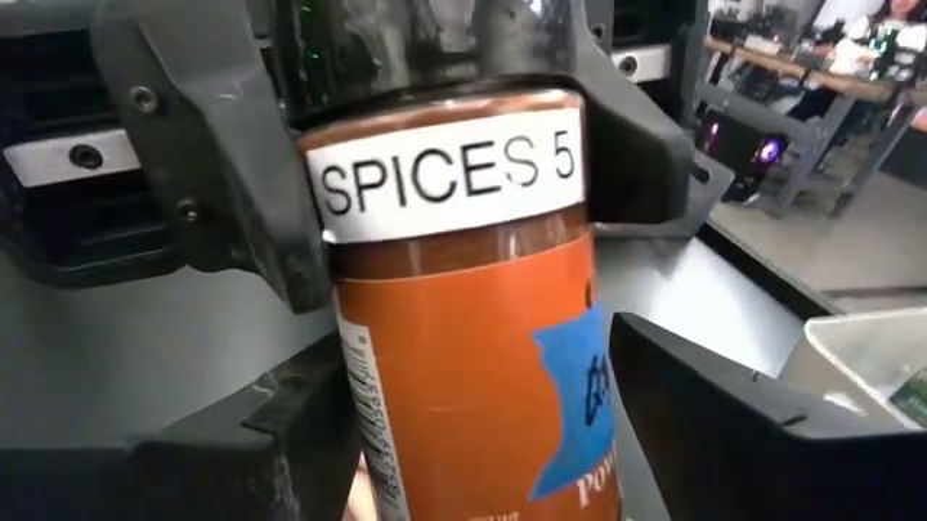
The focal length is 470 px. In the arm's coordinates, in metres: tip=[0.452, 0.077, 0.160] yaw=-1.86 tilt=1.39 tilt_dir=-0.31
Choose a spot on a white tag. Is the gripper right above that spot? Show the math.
White tag: pixel (487, 171)
Where the gripper would land: (506, 335)
Error right in the picture ≈ -0.014 m
Error up in the picture ≈ -0.027 m (measured parallel to the ground, though from here the point appears above the landing spot)
Picture right, in the arm's axes = (cos(yaw), sin(yaw)) = (cos(-1.86), sin(-1.86)) = (-0.285, -0.958)
Picture up, in the arm's axes = (-sin(yaw), cos(yaw)) = (0.958, -0.285)
Move = error right · picture right + error up · picture up = -0.014 · (-0.285, -0.958) + (-0.027) · (0.958, -0.285) = (-0.022, 0.021) m
Target = tip + move = (0.452, 0.077) + (-0.022, 0.021) = (0.430, 0.098) m
Length of the move = √((-0.022)² + 0.021²) = 0.030 m
Lined up (within 0.02 m)? 0.030 ≥ 0.02, so no
